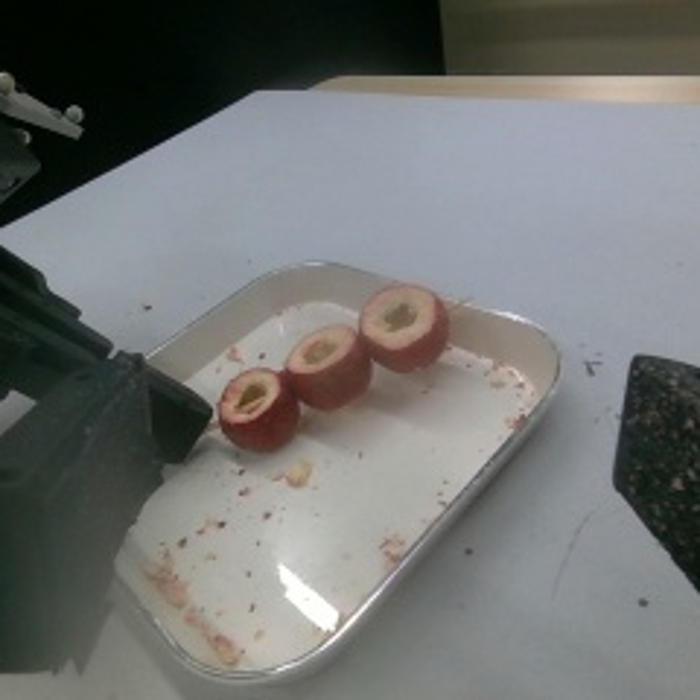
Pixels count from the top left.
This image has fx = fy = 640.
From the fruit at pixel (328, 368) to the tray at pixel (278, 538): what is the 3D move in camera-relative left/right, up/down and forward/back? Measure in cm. left 1.5, down 5.1 and back 2.2
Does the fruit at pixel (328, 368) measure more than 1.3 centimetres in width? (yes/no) yes
